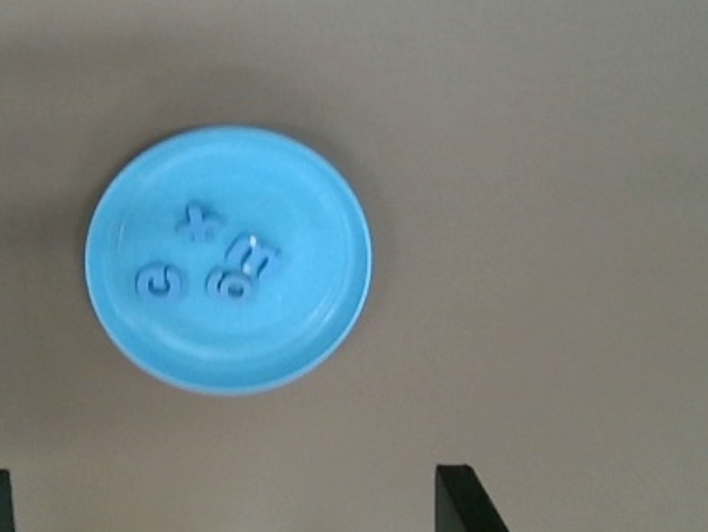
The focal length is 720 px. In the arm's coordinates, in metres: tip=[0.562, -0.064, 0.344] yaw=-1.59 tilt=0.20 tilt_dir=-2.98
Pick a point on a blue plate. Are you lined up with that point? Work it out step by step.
Blue plate: at (227, 243)
Spot straight below the gripper: (230, 152)
Offset right in the picture ≈ -0.006 m
Offset up in the picture ≈ -0.068 m
Picture right, in the arm's axes = (cos(yaw), sin(yaw)) = (cos(-1.59), sin(-1.59)) = (-0.019, -1.000)
Picture up, in the arm's axes = (-sin(yaw), cos(yaw)) = (1.000, -0.019)
Move = offset right × picture right + offset up × picture up = -0.006 × (-0.019, -1.000) + (-0.068) × (1.000, -0.019) = (-0.068, 0.007) m
Goal = tip + move = (0.562, -0.064) + (-0.068, 0.007) = (0.494, -0.057) m
Distance to move = √((-0.068)² + 0.007²) = 0.068 m
Lined up (within 0.02 m)? 0.068 ≥ 0.02, so no
